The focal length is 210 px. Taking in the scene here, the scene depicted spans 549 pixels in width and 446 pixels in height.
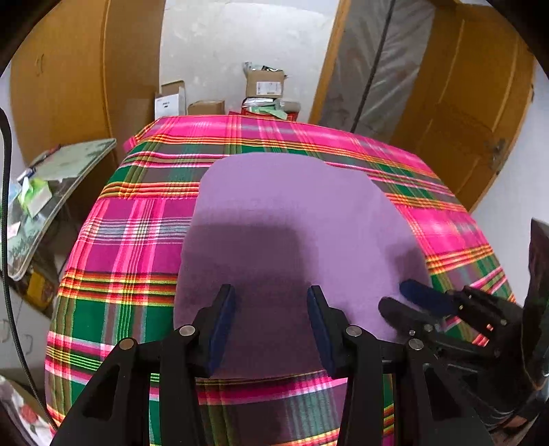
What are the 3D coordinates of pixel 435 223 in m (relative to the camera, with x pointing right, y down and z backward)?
(0.286, -0.017, -0.302)

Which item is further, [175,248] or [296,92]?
[296,92]

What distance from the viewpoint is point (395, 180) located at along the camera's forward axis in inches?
14.51

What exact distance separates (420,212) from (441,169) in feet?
3.086

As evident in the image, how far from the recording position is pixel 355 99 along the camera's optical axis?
121.6cm

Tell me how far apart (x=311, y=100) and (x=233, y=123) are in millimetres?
904

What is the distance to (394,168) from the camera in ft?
1.346

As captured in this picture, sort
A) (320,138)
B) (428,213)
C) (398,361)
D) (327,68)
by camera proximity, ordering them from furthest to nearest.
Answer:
(327,68)
(320,138)
(428,213)
(398,361)

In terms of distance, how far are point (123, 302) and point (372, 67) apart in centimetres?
164.9

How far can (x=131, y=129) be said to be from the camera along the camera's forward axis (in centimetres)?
76.3

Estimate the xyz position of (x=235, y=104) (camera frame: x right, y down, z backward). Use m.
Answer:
(-0.203, -0.691, -1.001)

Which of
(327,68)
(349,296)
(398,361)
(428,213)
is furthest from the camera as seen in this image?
(327,68)

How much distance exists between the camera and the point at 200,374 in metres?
0.065

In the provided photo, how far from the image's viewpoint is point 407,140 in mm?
1231

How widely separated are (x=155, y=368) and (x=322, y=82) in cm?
131.0

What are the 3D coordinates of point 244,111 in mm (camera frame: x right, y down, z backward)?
(-140, -590, -924)

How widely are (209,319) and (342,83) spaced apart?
1.530 m

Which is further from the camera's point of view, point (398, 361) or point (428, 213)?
point (428, 213)

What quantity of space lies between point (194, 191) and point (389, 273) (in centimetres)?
23.6

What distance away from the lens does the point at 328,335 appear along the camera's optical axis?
3.35 inches

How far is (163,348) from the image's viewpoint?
0.221ft

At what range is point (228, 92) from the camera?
1045 mm

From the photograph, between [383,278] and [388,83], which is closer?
[383,278]
